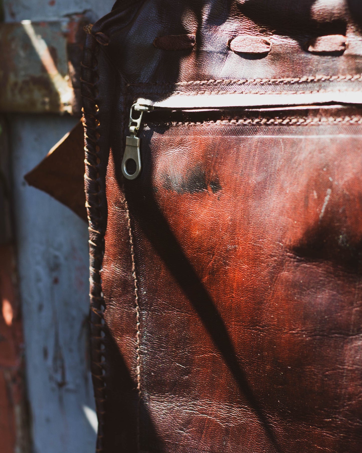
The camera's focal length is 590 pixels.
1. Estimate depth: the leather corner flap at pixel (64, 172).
344 millimetres
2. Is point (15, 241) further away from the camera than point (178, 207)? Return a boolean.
True
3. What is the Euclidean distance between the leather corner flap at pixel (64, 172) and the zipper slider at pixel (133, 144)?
72 millimetres
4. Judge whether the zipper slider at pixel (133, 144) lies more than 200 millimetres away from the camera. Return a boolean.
True
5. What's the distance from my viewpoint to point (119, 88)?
296 millimetres
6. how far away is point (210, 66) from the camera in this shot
278 millimetres
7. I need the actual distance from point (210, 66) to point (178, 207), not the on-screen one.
69 millimetres
